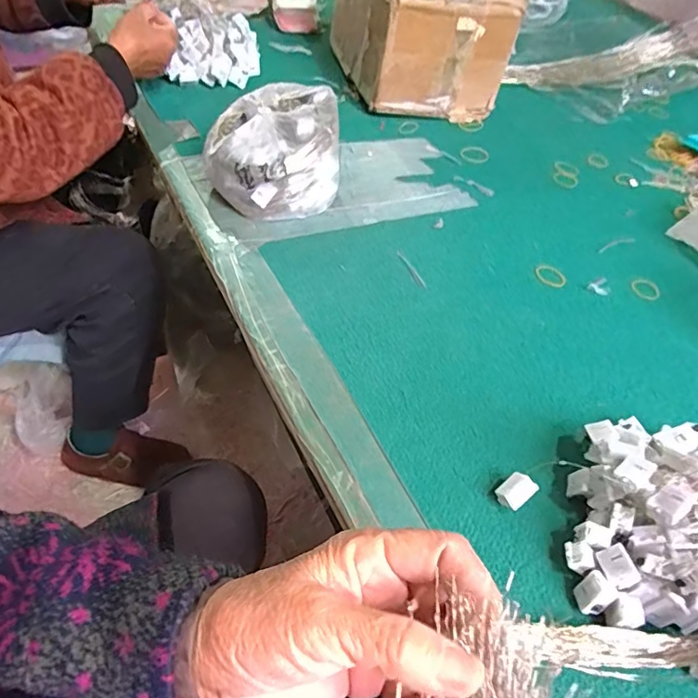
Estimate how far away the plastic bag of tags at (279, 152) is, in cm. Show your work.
Edge pixels: (269, 84), (269, 221)
True size ≈ 16.2 cm
Size in the image = 221 - 84 = 137 px
Focal length ≈ 530 px
Distance from the camera = focal length * true size / size in the image = 530 * 16.2 / 137 = 62.7 cm
